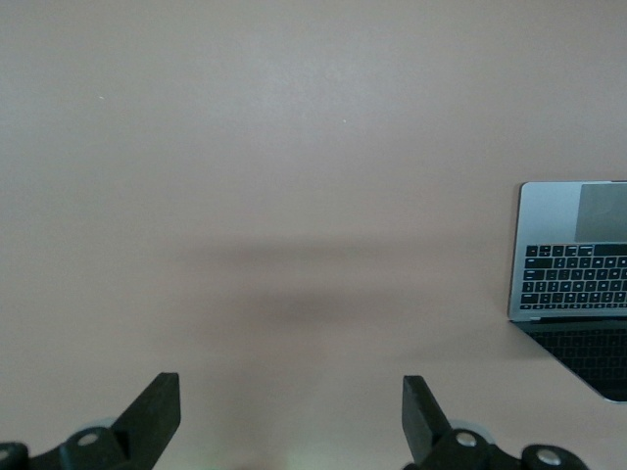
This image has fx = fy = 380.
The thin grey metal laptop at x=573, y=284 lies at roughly 56.1cm from the camera.
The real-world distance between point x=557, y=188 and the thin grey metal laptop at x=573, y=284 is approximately 14.9cm.
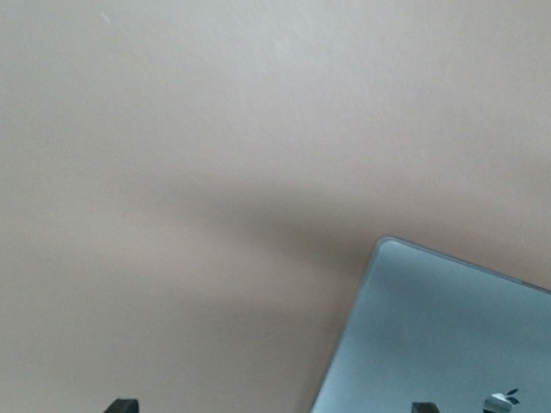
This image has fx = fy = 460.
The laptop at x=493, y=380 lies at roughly 38.0cm from the camera.
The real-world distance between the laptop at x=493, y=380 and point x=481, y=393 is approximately 1.6cm.
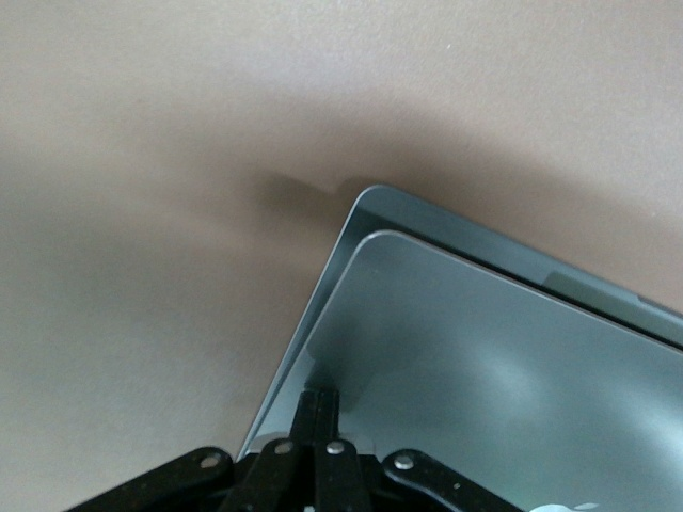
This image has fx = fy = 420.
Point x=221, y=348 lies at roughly 18.2cm from the camera.
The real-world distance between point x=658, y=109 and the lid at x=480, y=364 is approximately 11.3cm.
